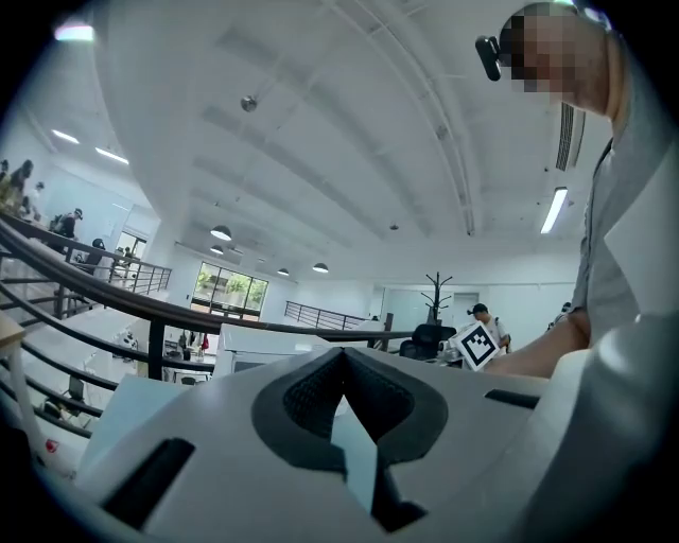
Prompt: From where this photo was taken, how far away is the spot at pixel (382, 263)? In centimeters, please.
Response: Its depth is about 508.1 cm.

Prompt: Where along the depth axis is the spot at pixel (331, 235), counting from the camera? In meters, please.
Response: 5.384 m, roughly.

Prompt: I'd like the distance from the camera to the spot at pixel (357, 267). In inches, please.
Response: Roughly 222.9 in.

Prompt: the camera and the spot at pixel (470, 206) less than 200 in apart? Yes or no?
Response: yes

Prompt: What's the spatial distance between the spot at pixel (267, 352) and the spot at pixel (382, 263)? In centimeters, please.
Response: Roughly 496.4 cm.

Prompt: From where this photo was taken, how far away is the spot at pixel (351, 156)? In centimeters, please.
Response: I'd estimate 248.3 cm.

